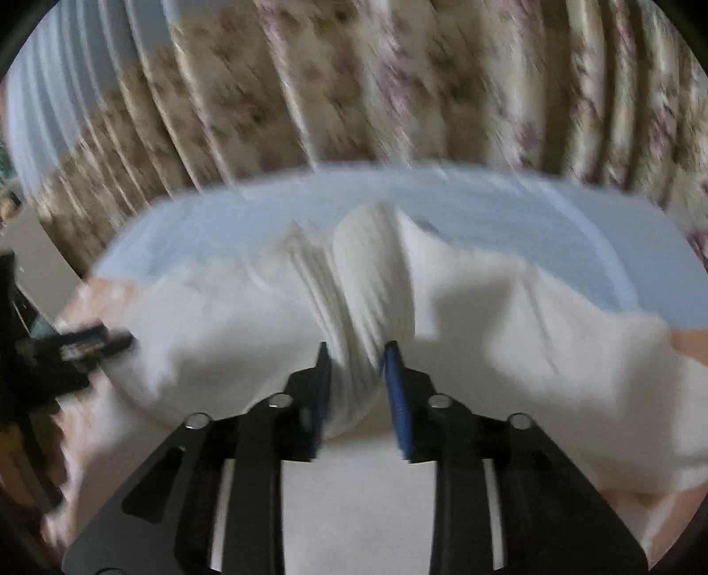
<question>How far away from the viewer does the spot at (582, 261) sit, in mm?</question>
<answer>172</answer>
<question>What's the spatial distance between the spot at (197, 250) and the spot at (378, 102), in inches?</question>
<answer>17</answer>
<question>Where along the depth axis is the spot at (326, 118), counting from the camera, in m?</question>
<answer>0.50</answer>
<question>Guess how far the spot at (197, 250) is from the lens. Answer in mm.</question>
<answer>300</answer>
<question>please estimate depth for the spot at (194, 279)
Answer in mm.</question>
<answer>240</answer>
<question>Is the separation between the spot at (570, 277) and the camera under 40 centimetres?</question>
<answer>Yes</answer>
